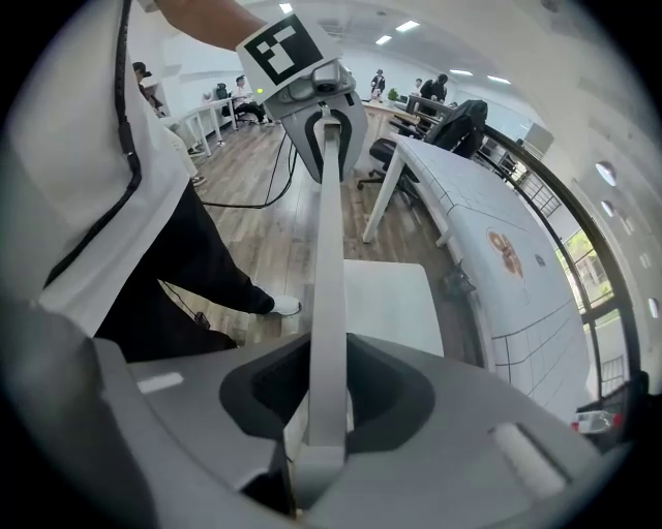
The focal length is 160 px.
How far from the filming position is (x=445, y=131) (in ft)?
2.604

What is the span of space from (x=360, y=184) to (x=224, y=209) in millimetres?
1377

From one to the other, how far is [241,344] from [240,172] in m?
1.876

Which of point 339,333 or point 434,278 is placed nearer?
point 339,333

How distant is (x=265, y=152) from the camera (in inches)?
76.19

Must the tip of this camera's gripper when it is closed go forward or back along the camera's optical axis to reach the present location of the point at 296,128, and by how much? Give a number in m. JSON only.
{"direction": "forward", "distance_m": 0.052}

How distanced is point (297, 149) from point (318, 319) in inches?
8.01

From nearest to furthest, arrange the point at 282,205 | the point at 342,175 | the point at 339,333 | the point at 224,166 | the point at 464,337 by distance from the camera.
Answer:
the point at 339,333, the point at 342,175, the point at 464,337, the point at 282,205, the point at 224,166

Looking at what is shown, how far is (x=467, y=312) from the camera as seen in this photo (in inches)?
37.50

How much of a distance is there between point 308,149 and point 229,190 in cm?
172.0

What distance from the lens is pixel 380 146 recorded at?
4.111 feet

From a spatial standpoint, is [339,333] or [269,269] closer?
[339,333]

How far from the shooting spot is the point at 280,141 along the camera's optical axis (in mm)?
2220

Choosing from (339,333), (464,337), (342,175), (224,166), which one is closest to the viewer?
(339,333)

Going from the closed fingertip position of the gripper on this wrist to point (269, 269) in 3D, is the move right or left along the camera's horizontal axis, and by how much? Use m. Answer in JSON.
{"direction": "left", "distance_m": 0.403}

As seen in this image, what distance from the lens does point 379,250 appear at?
1169 mm

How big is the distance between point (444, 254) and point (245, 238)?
1682mm

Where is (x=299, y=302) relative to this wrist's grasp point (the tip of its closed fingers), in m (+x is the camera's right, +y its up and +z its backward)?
(-0.179, -0.205, -0.793)

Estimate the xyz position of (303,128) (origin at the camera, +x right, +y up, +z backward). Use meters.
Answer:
(-0.034, 0.161, -0.159)

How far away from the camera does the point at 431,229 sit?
137.0 cm

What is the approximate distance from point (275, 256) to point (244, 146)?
2.374m

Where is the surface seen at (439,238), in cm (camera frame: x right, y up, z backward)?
(104.2, 20.0, -132.5)

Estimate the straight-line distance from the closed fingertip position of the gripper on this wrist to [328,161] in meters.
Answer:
0.165

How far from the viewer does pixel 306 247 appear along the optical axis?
1122 mm

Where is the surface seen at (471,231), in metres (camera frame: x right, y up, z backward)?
(0.308, 0.059, -0.273)

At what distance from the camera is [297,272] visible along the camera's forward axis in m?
1.012

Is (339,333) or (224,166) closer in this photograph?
(339,333)
